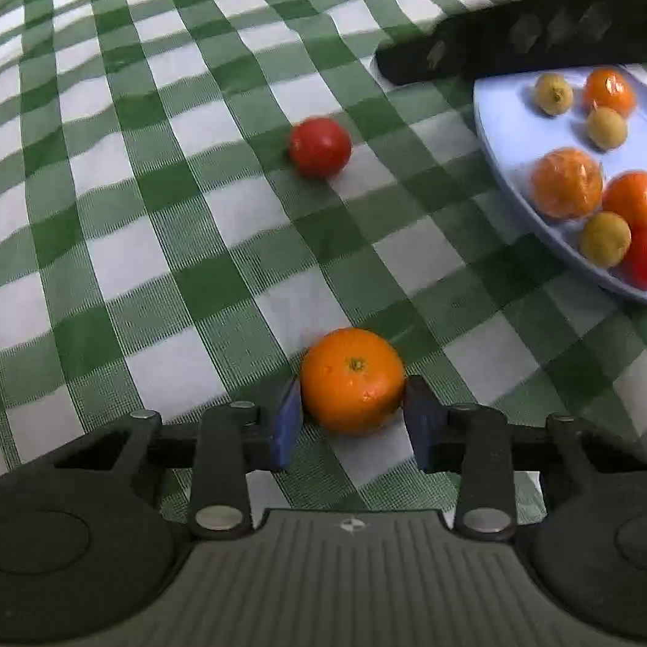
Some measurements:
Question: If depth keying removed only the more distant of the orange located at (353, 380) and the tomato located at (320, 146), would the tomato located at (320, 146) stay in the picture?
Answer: no

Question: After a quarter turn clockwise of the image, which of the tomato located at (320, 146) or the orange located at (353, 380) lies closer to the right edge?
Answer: the tomato

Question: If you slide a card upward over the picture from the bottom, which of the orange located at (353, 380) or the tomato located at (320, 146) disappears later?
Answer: the tomato

